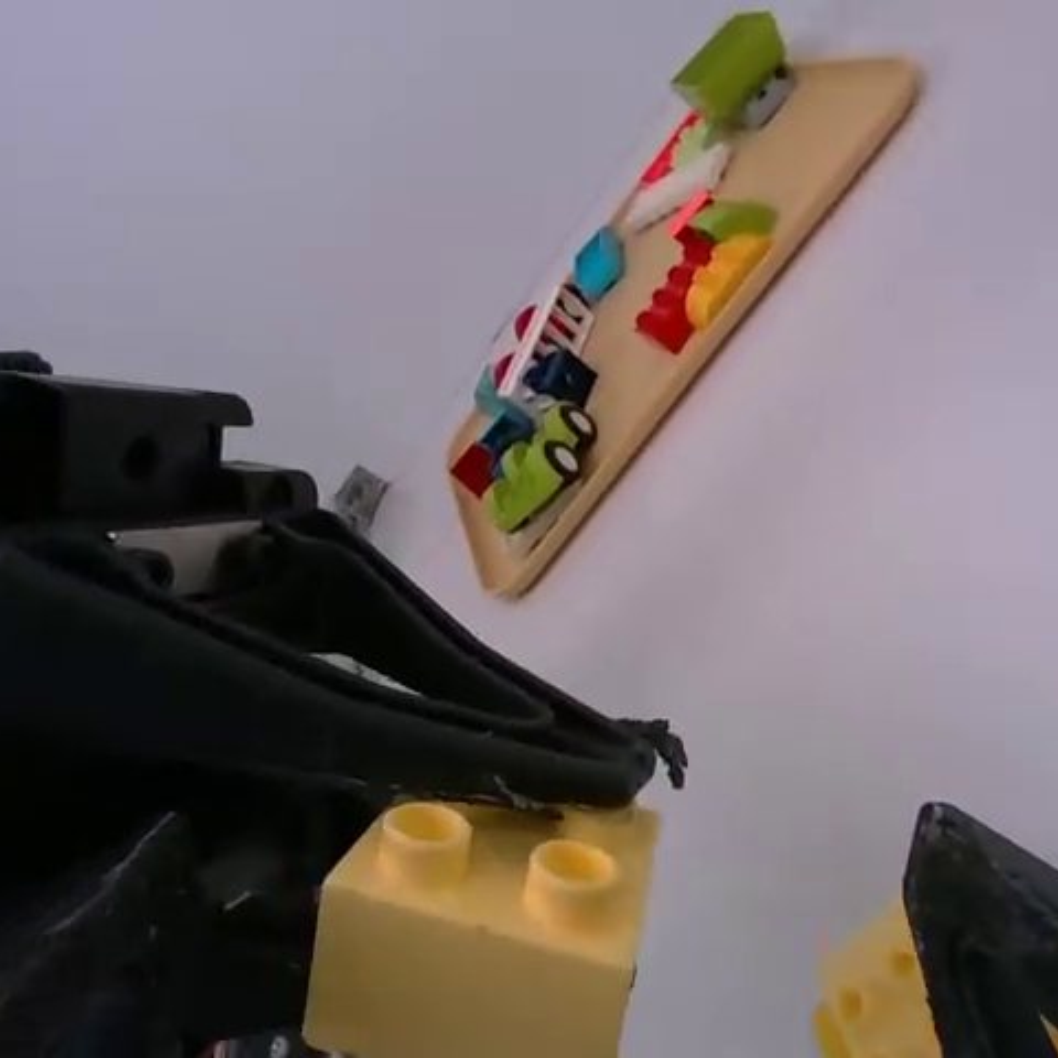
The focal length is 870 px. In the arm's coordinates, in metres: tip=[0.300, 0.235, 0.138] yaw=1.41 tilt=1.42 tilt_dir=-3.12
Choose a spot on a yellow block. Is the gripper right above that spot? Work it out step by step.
Yellow block: pixel (470, 970)
Going straight down, the gripper lands at: (555, 856)
Gap right in the image ≈ -0.006 m
Gap up in the image ≈ -0.012 m
Image right, in the arm's axes = (cos(yaw), sin(yaw)) = (cos(1.41), sin(1.41)) = (0.160, 0.987)
Image up, in the arm's axes = (-sin(yaw), cos(yaw)) = (-0.987, 0.160)
Move = gap right × image right + gap up × image up = -0.006 × (0.160, 0.987) + (-0.012) × (-0.987, 0.160) = (0.011, -0.008) m
Goal = tip + move = (0.300, 0.235) + (0.011, -0.008) = (0.311, 0.227) m
Distance to move = √(0.011² + (-0.008)²) = 0.014 m
Lined up (within 0.02 m)? 0.014 < 0.02, so yes
